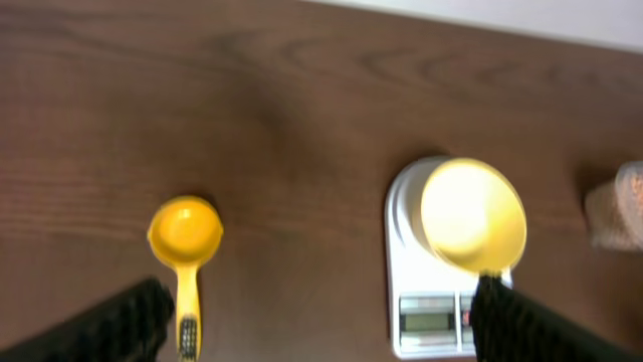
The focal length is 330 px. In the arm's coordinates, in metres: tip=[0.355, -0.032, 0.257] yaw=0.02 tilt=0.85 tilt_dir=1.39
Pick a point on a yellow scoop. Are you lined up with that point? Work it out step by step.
Yellow scoop: pixel (185, 236)
Spot straight below the gripper: (263, 303)
Error right in the image ≈ -0.084 m
Error up in the image ≈ 0.062 m
Image right, in the arm's axes = (cos(yaw), sin(yaw)) = (cos(0.02), sin(0.02)) = (1.000, 0.020)
Image up, in the arm's axes = (-sin(yaw), cos(yaw)) = (-0.020, 1.000)
Move = error right * image right + error up * image up = -0.084 * (1.000, 0.020) + 0.062 * (-0.020, 1.000) = (-0.085, 0.060) m
New position = tip + move = (0.355, -0.032) + (-0.085, 0.060) = (0.270, 0.028) m
Distance to move = sqrt((-0.085)^2 + 0.060^2) = 0.104 m
Lined up (within 0.02 m)? 0.104 >= 0.02, so no
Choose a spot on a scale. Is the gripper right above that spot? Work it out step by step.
Scale: pixel (427, 317)
Spot straight below the gripper: (263, 303)
Error right in the image ≈ 0.174 m
Error up in the image ≈ -0.012 m
Image right, in the arm's axes = (cos(yaw), sin(yaw)) = (cos(0.02), sin(0.02)) = (1.000, 0.020)
Image up, in the arm's axes = (-sin(yaw), cos(yaw)) = (-0.020, 1.000)
Move = error right * image right + error up * image up = 0.174 * (1.000, 0.020) + (-0.012) * (-0.020, 1.000) = (0.174, -0.009) m
New position = tip + move = (0.355, -0.032) + (0.174, -0.009) = (0.529, -0.041) m
Distance to move = sqrt(0.174^2 + (-0.009)^2) = 0.174 m
Lined up (within 0.02 m)? 0.174 >= 0.02, so no
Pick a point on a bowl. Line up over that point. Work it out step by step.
Bowl: pixel (472, 213)
Spot straight below the gripper: (263, 303)
Error right in the image ≈ 0.228 m
Error up in the image ≈ 0.099 m
Image right, in the arm's axes = (cos(yaw), sin(yaw)) = (cos(0.02), sin(0.02)) = (1.000, 0.020)
Image up, in the arm's axes = (-sin(yaw), cos(yaw)) = (-0.020, 1.000)
Move = error right * image right + error up * image up = 0.228 * (1.000, 0.020) + 0.099 * (-0.020, 1.000) = (0.226, 0.104) m
New position = tip + move = (0.355, -0.032) + (0.226, 0.104) = (0.581, 0.072) m
Distance to move = sqrt(0.226^2 + 0.104^2) = 0.249 m
Lined up to begin with (within 0.02 m)? 0.249 >= 0.02, so no
